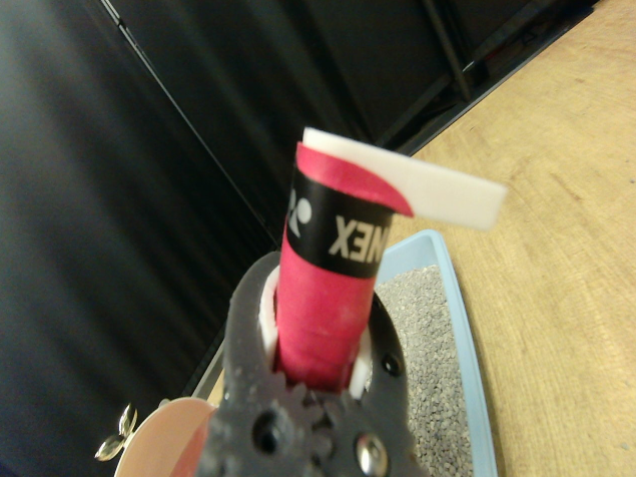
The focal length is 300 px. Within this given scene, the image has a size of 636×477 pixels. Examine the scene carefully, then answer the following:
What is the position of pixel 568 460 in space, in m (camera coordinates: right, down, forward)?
(0.124, 0.110, 0.162)

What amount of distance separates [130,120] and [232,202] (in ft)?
0.862

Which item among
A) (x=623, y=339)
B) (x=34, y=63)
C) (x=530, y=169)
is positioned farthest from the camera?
(x=34, y=63)

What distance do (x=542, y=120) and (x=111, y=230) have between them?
0.709 meters

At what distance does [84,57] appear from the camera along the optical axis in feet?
1.696

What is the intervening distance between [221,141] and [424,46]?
1.472 feet

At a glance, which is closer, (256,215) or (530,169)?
(530,169)

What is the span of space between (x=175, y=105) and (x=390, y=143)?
46.4 centimetres

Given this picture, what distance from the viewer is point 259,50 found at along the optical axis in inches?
21.92

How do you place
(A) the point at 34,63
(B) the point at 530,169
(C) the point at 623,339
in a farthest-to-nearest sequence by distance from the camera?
(A) the point at 34,63
(B) the point at 530,169
(C) the point at 623,339

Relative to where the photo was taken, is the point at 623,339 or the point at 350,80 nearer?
the point at 623,339

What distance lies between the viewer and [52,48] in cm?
50.8

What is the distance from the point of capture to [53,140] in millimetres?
522

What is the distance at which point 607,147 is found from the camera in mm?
276

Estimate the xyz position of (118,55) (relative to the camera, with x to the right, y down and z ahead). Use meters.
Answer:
(-0.379, -0.348, 0.533)

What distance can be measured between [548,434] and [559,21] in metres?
0.661

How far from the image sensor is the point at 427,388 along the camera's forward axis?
23.9 centimetres

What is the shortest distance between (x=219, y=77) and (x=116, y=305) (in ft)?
1.595

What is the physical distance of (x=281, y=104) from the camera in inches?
24.12

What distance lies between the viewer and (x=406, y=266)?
1.061 ft

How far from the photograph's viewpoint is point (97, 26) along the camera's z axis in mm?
507

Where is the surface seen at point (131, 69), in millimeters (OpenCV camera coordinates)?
(-361, -327, 546)

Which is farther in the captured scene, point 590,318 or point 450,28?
point 450,28
